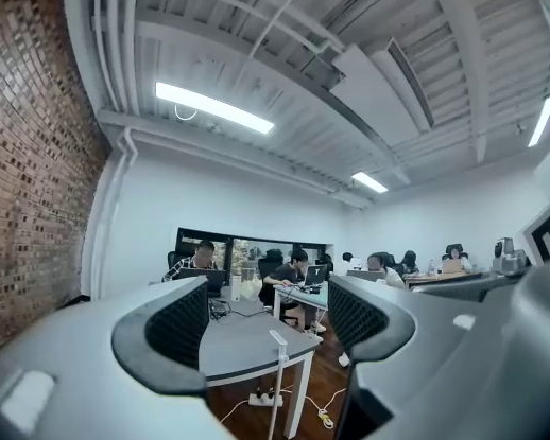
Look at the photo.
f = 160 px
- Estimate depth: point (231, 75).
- 1.30 m
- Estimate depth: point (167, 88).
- 0.90 m
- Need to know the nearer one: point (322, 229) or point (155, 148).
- point (155, 148)
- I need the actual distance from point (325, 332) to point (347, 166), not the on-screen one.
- 3.05 m
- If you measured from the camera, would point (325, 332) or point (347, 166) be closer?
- point (325, 332)
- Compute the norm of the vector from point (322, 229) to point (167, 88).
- 3.82 m
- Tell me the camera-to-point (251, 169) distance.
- 2.40 m
